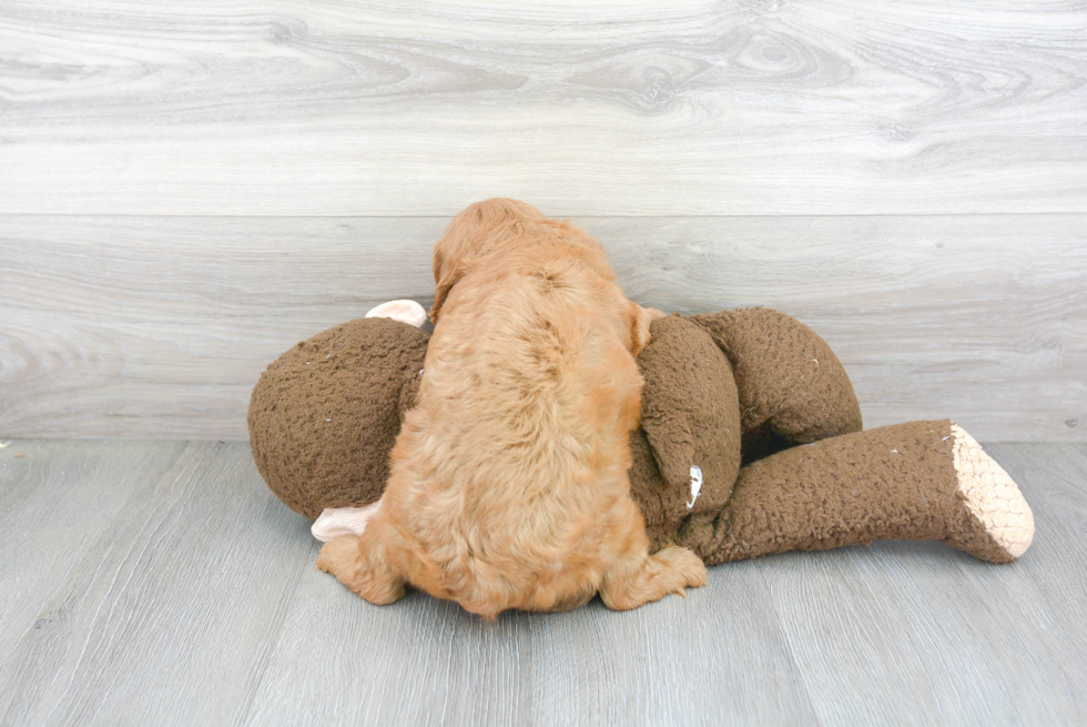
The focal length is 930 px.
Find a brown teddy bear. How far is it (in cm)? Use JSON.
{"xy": [692, 440], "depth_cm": 67.8}
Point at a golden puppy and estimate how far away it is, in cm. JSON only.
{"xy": [517, 433], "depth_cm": 59.5}
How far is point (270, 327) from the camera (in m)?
0.846
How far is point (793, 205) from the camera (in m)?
0.801
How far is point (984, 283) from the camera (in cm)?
82.7
